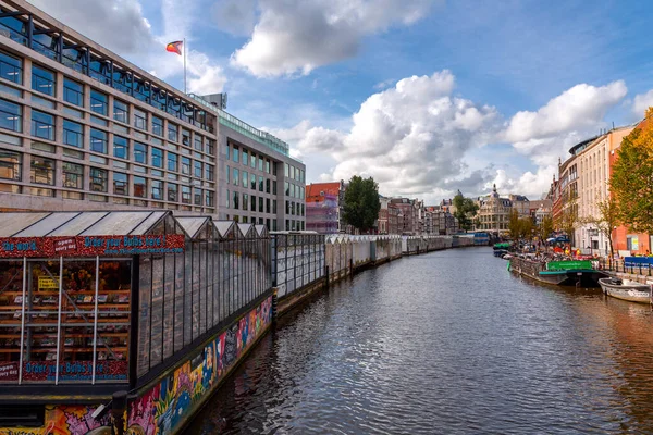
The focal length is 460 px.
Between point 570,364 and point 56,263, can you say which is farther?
point 570,364

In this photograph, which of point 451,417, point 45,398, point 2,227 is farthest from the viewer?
point 451,417

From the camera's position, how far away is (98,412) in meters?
10.7

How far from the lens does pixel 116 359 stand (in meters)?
11.8

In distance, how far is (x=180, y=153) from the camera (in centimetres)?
6438

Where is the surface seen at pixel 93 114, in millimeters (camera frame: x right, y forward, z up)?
(-24194, 47219, 10659)

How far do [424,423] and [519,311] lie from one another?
78.3 ft

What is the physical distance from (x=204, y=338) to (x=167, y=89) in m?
53.1

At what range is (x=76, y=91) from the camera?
45375 millimetres

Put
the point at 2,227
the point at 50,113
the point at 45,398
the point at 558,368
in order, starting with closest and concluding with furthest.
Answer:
the point at 45,398 < the point at 2,227 < the point at 558,368 < the point at 50,113

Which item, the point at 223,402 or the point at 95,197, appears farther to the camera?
the point at 95,197

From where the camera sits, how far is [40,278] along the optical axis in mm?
12070

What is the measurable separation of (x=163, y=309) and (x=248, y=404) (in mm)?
5834

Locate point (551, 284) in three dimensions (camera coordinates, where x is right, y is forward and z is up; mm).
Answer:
(26529, 53781, -7901)

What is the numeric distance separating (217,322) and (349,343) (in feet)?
32.3

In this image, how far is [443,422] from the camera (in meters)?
15.3

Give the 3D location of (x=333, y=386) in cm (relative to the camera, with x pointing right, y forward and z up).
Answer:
(29, 1881, -699)

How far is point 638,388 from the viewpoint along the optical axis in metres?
18.1

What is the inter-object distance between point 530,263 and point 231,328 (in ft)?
171

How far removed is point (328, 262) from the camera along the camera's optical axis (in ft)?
182

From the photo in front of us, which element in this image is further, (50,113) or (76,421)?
(50,113)

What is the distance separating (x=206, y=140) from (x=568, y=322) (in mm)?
56890

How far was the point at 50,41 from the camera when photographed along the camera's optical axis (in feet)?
144
